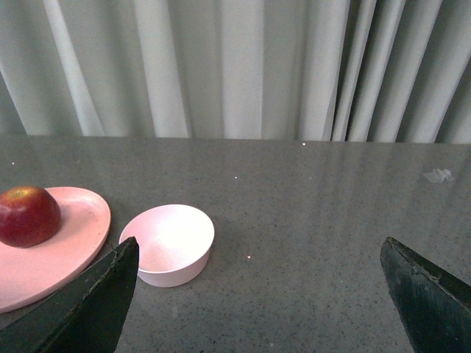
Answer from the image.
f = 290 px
Input: Can you see if the apple is left of the fingertips? Yes or no?
Output: yes
Input: How much space is there between your fingertips and the bowl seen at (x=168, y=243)? I need it in centimeters. No need to be exact.
Output: 34
Input: Tell me how much farther the gripper must advance to line up with the apple. I need it in centimeters. No need to be exact.
Output: 24
